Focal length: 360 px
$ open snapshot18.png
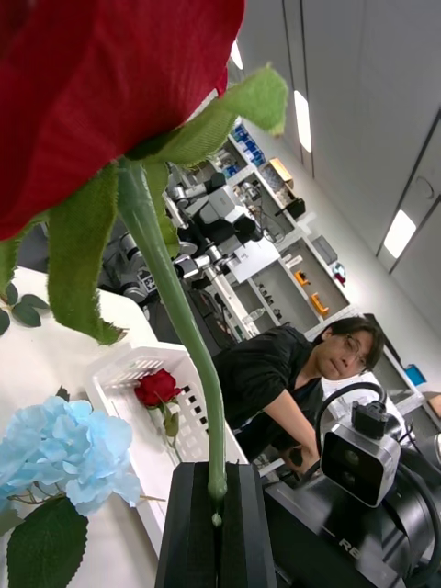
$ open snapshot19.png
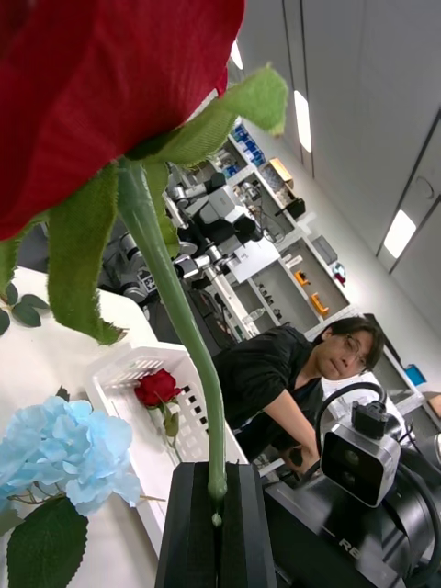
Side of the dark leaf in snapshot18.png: left.
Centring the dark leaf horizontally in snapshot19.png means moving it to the right.
